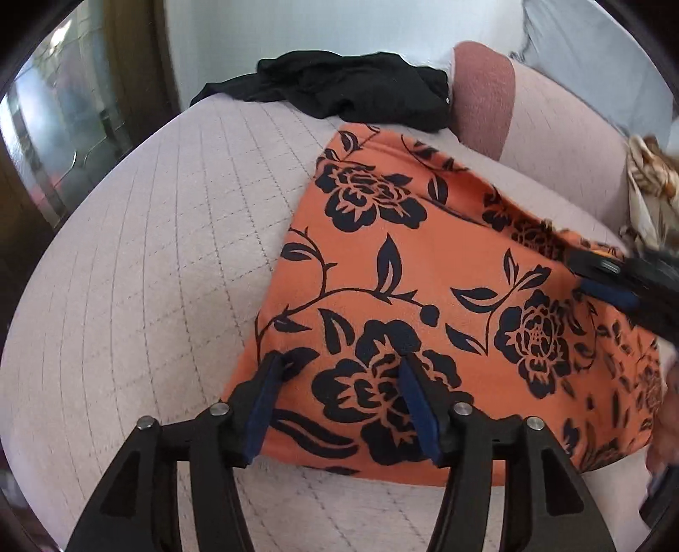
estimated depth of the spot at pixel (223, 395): 4.9 inches
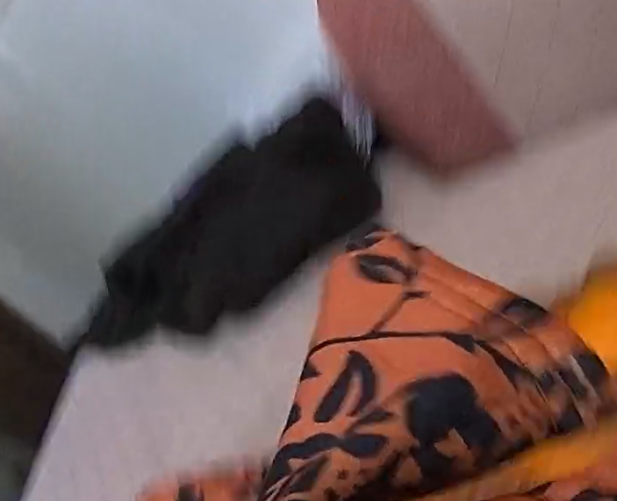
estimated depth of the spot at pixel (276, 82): 28.5 inches
